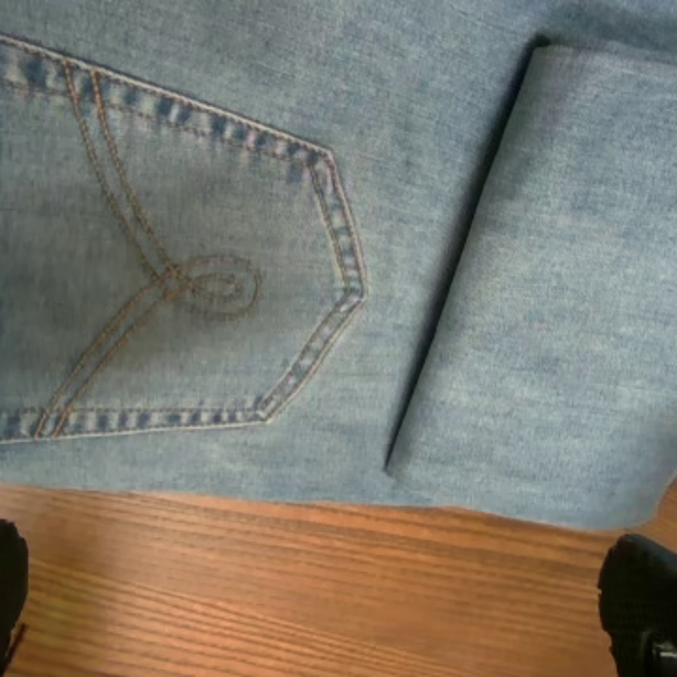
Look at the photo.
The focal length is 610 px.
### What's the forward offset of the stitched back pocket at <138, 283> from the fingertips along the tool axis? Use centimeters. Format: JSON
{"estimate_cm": 13.2}

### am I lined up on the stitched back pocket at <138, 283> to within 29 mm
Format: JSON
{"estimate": false}

